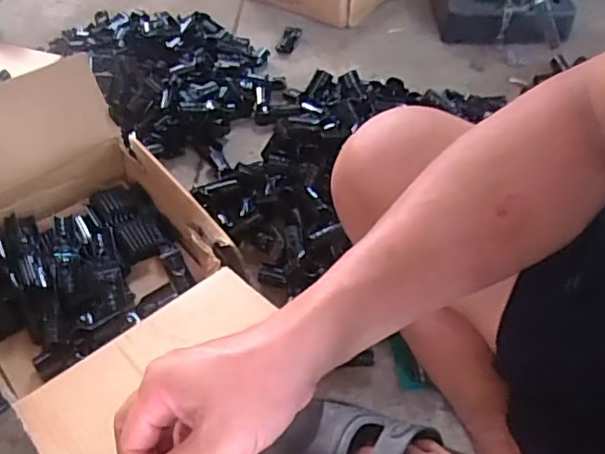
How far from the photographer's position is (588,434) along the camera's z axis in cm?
45.0

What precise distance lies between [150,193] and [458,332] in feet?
1.737

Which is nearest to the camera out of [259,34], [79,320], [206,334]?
[206,334]

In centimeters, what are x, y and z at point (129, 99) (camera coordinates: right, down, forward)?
(-32.9, -24.2, 105.9)

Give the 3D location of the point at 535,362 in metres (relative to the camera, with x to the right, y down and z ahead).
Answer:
(0.164, 0.098, 0.464)

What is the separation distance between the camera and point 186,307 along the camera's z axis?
0.706 meters

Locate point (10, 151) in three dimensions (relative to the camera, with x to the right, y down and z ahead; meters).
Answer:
(-0.423, -0.109, 0.784)

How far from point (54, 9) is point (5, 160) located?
90.2 centimetres

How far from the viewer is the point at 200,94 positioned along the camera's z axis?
1084mm

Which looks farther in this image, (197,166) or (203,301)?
(197,166)

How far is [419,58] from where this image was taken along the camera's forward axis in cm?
128.9

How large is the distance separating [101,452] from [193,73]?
77.9cm

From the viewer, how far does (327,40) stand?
4.265 ft

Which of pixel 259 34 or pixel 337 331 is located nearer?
pixel 337 331

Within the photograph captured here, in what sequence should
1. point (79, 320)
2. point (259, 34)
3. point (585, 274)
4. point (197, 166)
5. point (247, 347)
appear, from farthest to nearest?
1. point (259, 34)
2. point (197, 166)
3. point (79, 320)
4. point (585, 274)
5. point (247, 347)

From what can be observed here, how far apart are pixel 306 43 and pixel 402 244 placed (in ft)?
3.285

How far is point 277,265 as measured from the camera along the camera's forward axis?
2.833 ft

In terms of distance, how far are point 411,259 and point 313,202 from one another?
49.9cm

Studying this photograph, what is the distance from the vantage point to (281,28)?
4.307 feet

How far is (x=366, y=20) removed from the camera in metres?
1.356

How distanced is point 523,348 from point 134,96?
830mm

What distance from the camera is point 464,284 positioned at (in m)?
0.396
